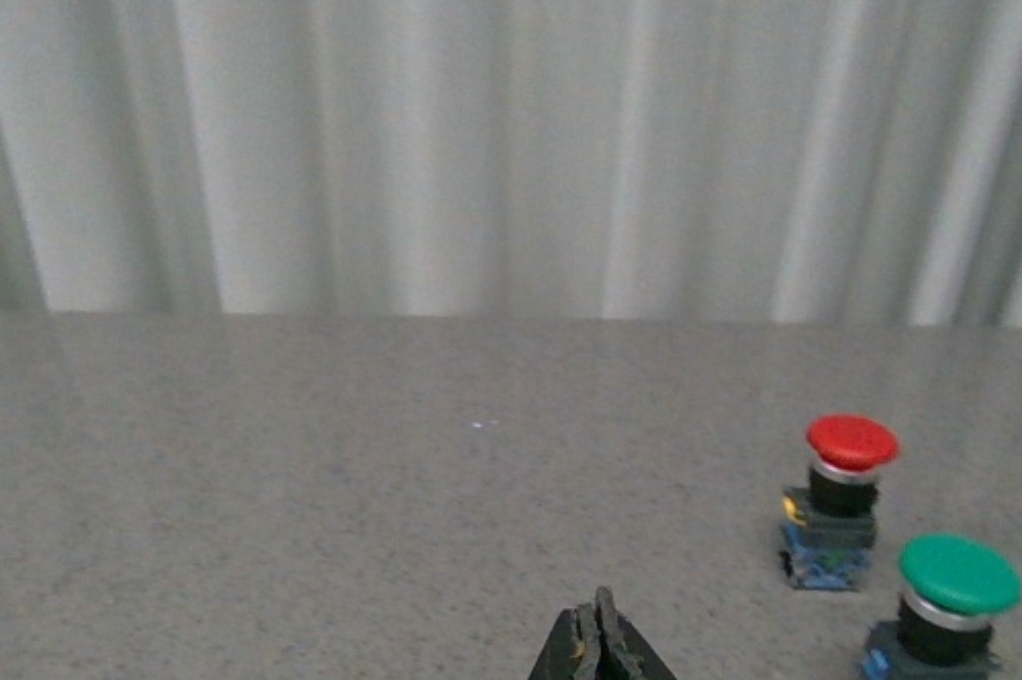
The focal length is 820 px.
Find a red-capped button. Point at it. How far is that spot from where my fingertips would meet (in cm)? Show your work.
Where the fingertips would meet: at (573, 624), depth ≈ 10.2 cm
Red-capped button: at (851, 442), depth ≈ 34.7 cm
Ahead = object depth - fingertip depth = 34.7 - 10.2 = 24.5 cm
Right of the fingertips ≈ 14.0 cm
Down from the fingertips ≈ -2.6 cm
Distance = √(ahead² + right² + down²) = √(24.5² + 14.0² + (-2.6)²) = 28.3 cm
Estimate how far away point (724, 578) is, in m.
0.387
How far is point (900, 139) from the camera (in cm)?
63.1
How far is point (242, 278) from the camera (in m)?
0.674
